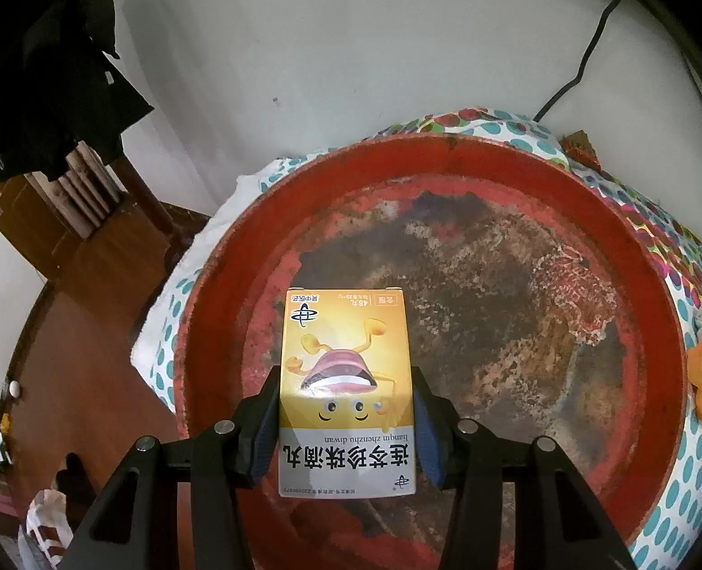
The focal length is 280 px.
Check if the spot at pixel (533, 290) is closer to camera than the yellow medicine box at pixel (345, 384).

No.

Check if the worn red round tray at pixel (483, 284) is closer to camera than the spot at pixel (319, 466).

No.

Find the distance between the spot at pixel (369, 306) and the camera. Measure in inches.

About 5 in.

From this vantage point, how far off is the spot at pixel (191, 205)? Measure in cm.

Roughly 107 cm from the viewpoint.

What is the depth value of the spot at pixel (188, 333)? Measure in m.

Roughly 0.13 m from the viewpoint.

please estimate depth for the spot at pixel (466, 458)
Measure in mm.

Its depth is about 61 mm.

